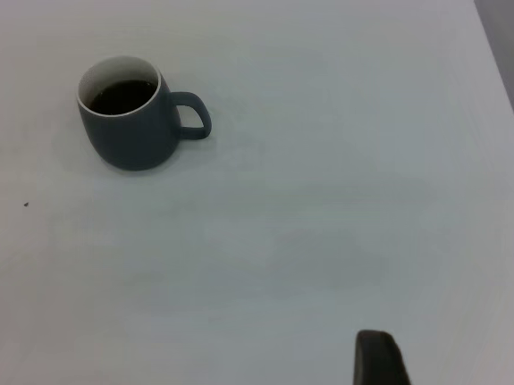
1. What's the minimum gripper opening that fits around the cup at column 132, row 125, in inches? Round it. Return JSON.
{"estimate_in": 4}
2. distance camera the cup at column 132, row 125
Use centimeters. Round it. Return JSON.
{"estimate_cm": 52}
